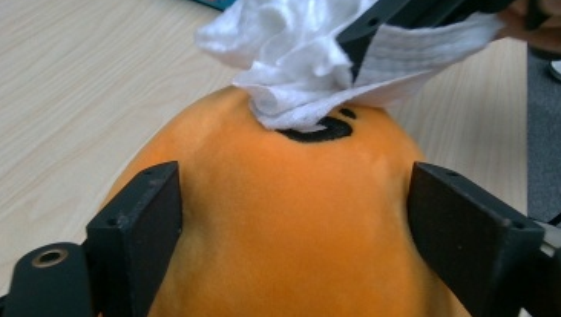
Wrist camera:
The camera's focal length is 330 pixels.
depth order the spot at 160,213 vs the crumpled wipe at 301,62 - farther ... the crumpled wipe at 301,62
the spot at 97,45 depth estimate ... 0.284 m
the toy at 285,230 depth (from camera) ... 0.083 m
the spot at 546,311 observed depth ... 0.064 m
